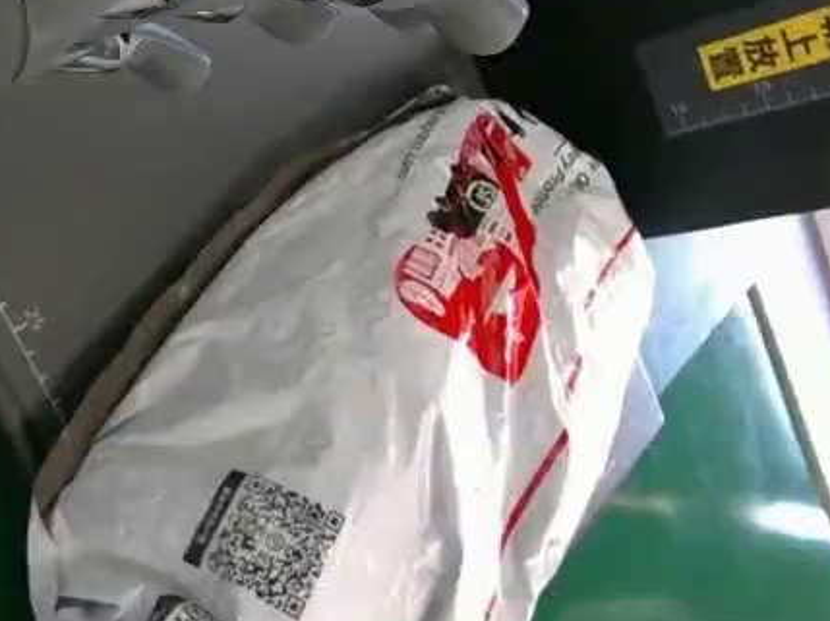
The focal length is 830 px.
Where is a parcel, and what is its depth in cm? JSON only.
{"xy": [356, 432], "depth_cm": 27.3}
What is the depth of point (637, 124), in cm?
41.1
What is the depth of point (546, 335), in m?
0.347
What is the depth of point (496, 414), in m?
0.309
